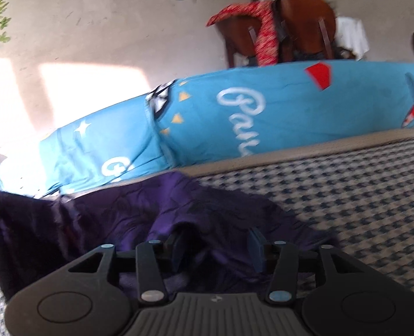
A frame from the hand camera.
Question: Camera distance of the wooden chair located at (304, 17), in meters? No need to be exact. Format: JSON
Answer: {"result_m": 0.80}

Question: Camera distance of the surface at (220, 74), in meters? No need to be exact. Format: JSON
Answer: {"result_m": 0.40}

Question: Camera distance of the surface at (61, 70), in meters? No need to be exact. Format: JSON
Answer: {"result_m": 0.77}

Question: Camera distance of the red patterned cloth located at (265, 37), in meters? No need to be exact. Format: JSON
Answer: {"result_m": 0.96}

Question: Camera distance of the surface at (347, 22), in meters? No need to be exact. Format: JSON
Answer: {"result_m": 0.97}

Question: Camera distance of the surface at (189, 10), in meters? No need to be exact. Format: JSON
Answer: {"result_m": 1.20}

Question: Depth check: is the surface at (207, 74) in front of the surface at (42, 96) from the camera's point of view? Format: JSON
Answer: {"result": true}

